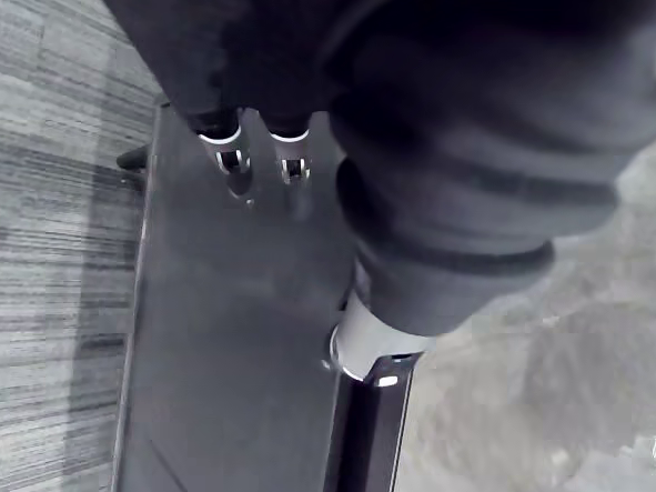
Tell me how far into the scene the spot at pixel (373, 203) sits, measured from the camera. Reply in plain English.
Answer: In this image, the depth of the spot at pixel (373, 203) is roughly 6.1 cm.
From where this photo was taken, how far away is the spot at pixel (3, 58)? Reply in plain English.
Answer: The spot at pixel (3, 58) sits 47.5 cm from the camera.
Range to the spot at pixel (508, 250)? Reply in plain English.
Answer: Seen from the camera, the spot at pixel (508, 250) lies at a depth of 5.8 cm.
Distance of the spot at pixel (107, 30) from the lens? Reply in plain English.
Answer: From the viewpoint of this photo, the spot at pixel (107, 30) is 55.4 cm away.
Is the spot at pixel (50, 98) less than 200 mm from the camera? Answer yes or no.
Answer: no
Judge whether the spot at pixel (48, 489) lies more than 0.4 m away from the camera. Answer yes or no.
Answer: yes
